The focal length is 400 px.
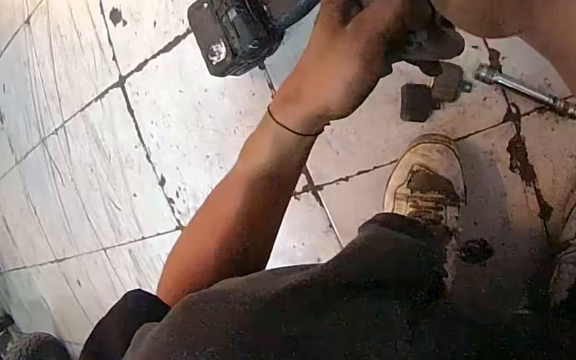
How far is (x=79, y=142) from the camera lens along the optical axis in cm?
79.9

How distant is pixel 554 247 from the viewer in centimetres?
46.8

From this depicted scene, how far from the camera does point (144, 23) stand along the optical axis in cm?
63.2

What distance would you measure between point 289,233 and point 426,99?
0.985 feet

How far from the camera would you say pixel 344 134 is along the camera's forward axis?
0.545 meters

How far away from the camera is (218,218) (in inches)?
12.02

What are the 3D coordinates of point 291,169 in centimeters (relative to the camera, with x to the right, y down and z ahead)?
(0.3, -0.8, 29.6)

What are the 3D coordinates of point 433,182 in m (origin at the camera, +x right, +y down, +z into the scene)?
(0.177, 0.006, 0.463)

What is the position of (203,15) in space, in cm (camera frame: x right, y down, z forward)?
(-12.0, -21.3, 49.3)

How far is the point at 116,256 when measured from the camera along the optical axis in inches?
34.00

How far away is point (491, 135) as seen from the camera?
46.8 cm

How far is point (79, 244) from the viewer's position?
92.9cm

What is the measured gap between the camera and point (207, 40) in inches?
19.81
